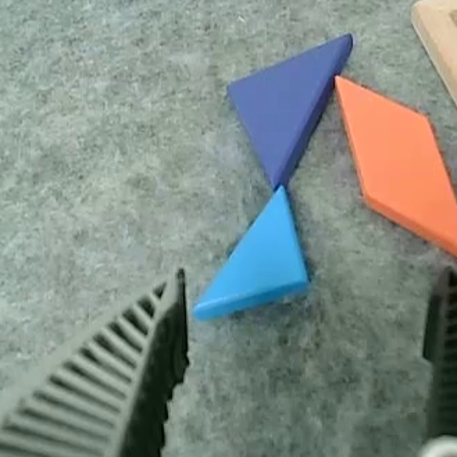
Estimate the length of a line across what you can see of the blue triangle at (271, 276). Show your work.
True size ≈ 2.3 cm
Endpoints: (234, 249), (296, 294)
Apparent size = √((296 - 234)² + (294 - 249)²) = 77 px
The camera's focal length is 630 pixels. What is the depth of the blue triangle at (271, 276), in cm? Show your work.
Depth = focal length · true size / apparent size = 630 · 2.3 / 77 = 18.8 cm
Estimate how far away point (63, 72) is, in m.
0.245
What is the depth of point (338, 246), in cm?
18.8
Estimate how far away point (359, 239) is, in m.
0.189
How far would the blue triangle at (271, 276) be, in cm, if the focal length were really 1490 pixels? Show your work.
Depth = focal length · true size / apparent size = 1490 · 2.3 / 77 = 44.5 cm
